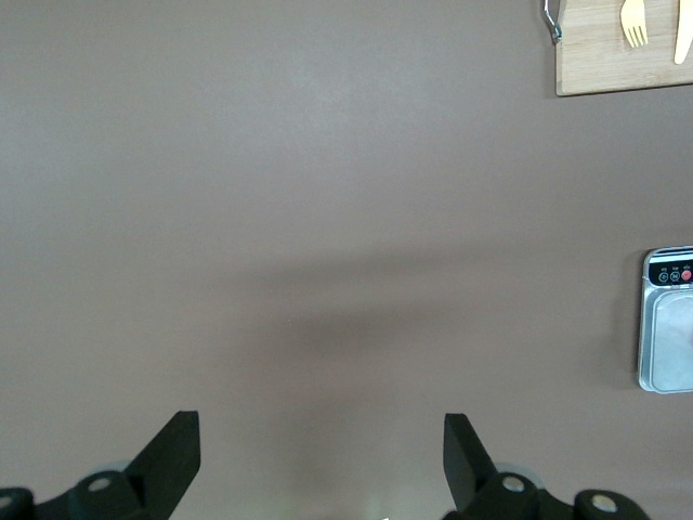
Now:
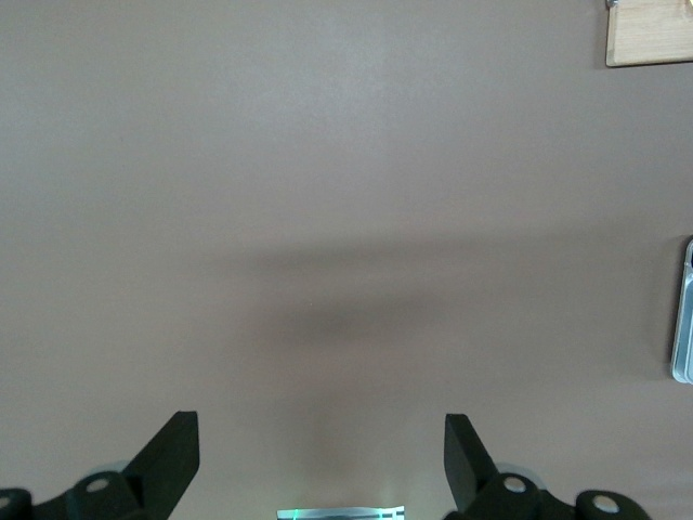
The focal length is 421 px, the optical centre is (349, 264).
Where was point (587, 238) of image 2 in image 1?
[550, 255]
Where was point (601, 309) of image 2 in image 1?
[567, 322]
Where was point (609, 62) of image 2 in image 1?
[558, 92]
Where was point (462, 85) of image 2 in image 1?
[424, 116]
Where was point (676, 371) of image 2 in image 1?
[642, 379]
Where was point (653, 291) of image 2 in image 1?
[616, 304]
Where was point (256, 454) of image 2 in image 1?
[242, 470]
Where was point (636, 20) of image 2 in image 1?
[579, 54]
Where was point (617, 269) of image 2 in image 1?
[580, 283]
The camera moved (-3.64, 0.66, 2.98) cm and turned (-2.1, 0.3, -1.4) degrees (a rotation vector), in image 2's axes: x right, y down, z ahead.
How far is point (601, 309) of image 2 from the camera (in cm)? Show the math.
In image 1: (567, 322)
Lens distortion: small
Corrected for the turn = (567, 322) rotated by (2.1, -0.3, 1.4) degrees = (562, 311)
Shift in x = 562 - 601 = -39 px
Pixels from centre = 562 - 349 = 213 px
Depth = (focal length · move right - pixels from centre · move ahead) / shift = (421 · (-3.64) - 213 · 2.98) / (-39) = (-1532.44 - 634.74) / (-39) = -2167.18 / (-39) = 55.6 cm
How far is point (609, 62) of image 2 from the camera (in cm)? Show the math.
In image 1: (558, 92)
Lens distortion: small
Corrected for the turn = (558, 92) rotated by (2.1, -0.3, 1.4) degrees = (563, 79)
Shift in x = 563 - 609 = -46 px
Pixels from centre = 563 - 349 = 214 px
Depth = (focal length · move right - pixels from centre · move ahead) / shift = (421 · (-3.64) - 214 · 2.98) / (-46) = (-1532.44 - 637.72) / (-46) = -2170.16 / (-46) = 47.2 cm
